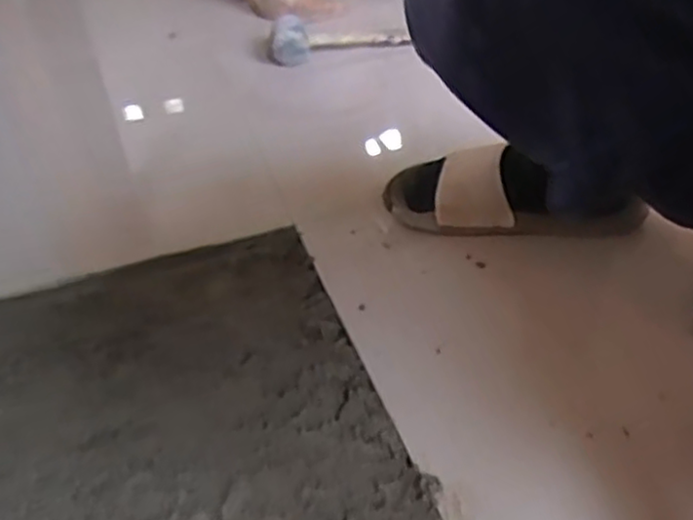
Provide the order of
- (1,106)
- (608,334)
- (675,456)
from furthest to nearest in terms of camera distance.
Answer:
(1,106) > (608,334) > (675,456)

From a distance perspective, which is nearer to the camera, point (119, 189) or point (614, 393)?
point (614, 393)

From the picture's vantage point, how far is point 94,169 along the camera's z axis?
1520mm

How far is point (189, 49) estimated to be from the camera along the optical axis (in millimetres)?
1388

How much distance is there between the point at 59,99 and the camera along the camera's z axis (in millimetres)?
1427

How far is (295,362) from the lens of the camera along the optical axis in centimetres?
61.8

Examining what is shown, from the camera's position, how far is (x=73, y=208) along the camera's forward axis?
4.981ft

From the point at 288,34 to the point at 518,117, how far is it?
0.788m

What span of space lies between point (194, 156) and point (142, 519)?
1.186 meters

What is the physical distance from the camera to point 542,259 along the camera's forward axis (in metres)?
0.702

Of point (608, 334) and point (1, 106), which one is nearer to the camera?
point (608, 334)

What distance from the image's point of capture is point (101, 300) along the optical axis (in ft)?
2.347

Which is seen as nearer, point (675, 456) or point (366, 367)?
point (675, 456)

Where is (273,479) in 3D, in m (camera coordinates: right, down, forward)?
(-0.049, 0.154, 0.524)

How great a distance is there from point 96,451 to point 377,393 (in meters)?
0.211

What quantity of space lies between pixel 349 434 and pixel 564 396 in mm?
176

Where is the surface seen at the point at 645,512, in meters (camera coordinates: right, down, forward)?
(0.205, 0.174, 0.469)

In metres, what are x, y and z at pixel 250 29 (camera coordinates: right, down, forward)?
(-0.173, -0.427, 1.358)

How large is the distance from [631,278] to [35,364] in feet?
1.756

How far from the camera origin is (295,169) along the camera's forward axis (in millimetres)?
1613

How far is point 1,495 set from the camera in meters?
0.547

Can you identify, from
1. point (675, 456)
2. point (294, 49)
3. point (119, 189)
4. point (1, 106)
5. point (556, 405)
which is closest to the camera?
point (675, 456)

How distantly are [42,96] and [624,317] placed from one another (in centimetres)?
116.6
